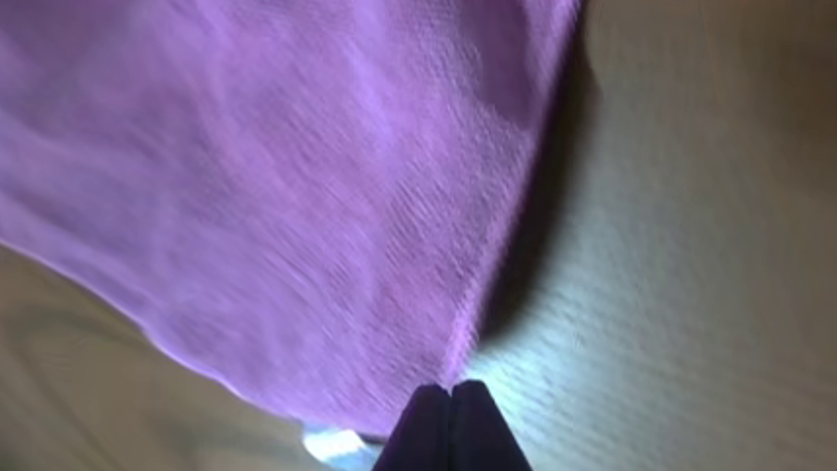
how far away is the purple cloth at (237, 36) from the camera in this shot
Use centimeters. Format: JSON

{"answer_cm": 20.5}

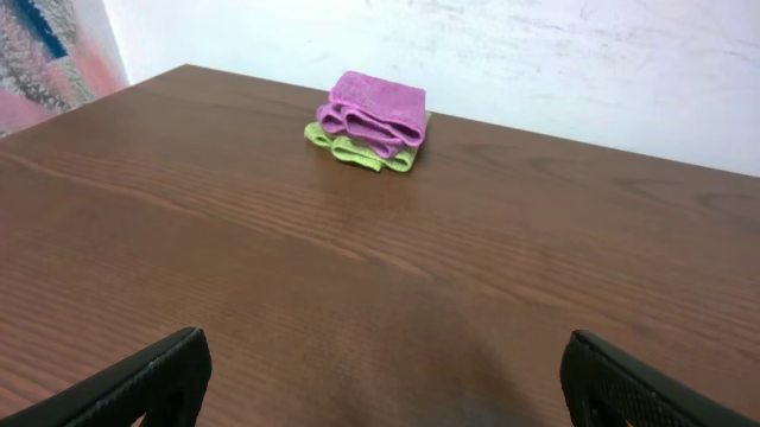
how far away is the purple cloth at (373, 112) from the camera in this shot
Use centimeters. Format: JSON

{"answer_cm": 43.2}

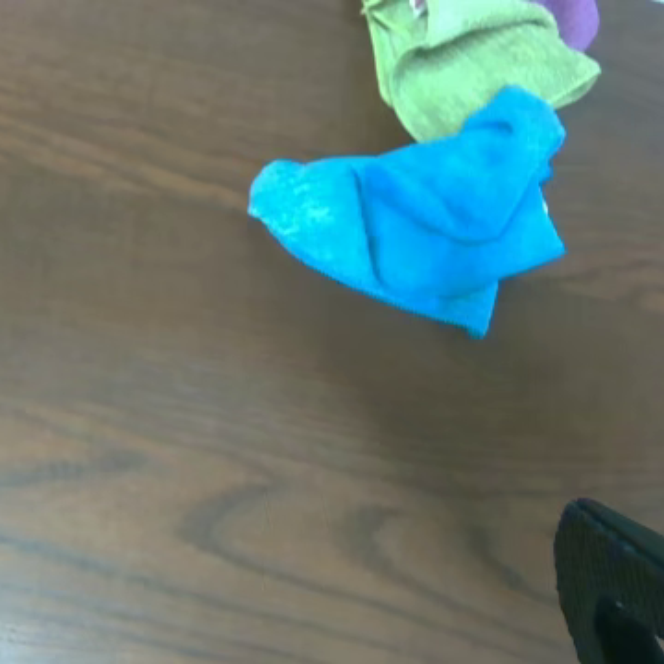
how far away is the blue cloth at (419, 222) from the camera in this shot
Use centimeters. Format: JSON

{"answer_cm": 41.8}

